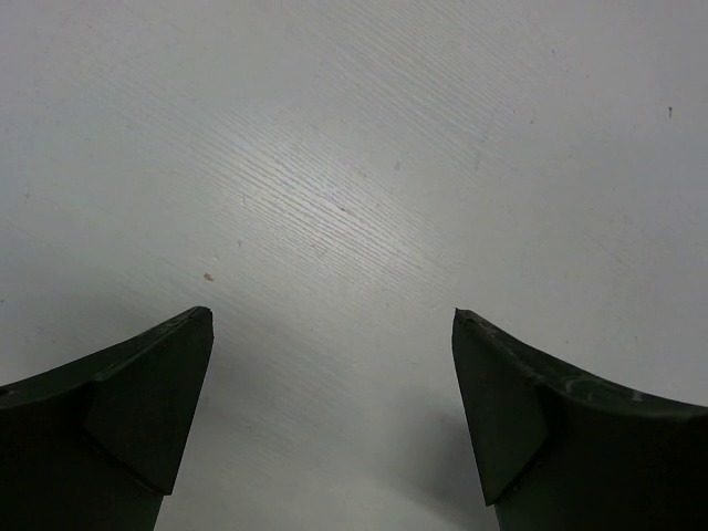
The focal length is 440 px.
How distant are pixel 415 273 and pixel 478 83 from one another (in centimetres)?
15.3

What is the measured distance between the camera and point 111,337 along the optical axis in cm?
26.9

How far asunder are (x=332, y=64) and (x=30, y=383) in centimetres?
27.6

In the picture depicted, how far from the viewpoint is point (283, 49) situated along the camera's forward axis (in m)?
0.29

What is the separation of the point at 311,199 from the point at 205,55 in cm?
11.5

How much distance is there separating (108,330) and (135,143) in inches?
4.65

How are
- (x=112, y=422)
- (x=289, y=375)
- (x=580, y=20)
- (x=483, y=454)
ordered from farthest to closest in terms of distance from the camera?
(x=580, y=20), (x=289, y=375), (x=483, y=454), (x=112, y=422)

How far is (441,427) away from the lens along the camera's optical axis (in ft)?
1.07

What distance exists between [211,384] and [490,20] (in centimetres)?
33.4

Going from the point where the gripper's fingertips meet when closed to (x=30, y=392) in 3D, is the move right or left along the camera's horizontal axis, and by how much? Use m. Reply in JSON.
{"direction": "left", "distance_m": 0.051}

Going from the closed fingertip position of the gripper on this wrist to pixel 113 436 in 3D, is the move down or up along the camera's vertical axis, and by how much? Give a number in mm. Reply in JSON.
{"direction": "down", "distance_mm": 17}

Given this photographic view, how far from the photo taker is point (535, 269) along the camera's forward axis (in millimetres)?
343

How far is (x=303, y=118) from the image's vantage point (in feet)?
0.97

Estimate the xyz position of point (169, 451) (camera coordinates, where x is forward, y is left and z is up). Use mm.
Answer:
(116, 47, -49)

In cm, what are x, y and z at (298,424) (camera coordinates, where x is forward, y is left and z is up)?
(29.9, 3.3, -10.7)

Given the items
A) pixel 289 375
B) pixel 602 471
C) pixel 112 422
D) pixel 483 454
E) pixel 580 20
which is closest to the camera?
pixel 602 471

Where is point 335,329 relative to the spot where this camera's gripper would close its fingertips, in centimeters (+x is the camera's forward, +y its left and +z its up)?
(15.5, 0.2, -2.5)

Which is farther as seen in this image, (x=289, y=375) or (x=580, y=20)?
(x=580, y=20)

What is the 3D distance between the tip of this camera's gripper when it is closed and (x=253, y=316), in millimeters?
152

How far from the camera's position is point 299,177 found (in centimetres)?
29.6

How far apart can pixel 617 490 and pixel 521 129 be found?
12.79 inches

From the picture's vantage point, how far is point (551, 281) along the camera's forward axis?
1.138 ft

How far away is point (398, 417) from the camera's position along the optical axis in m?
0.32

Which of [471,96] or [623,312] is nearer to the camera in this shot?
[471,96]

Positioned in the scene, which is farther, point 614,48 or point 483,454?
point 614,48

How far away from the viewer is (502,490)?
101mm

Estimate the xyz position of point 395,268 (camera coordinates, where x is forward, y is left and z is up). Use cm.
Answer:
(31.4, -3.6, 0.1)
